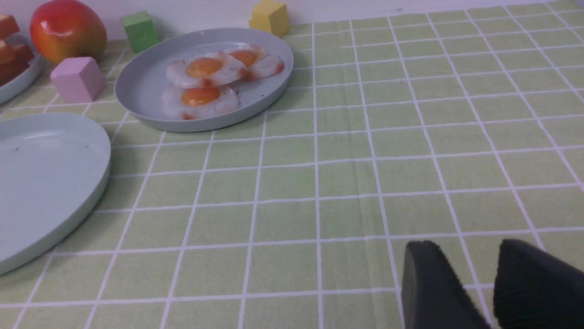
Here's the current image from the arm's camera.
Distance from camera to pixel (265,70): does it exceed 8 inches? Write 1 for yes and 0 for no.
1

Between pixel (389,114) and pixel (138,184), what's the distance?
around 23 centimetres

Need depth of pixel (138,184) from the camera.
around 35 centimetres

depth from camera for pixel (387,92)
around 41 centimetres

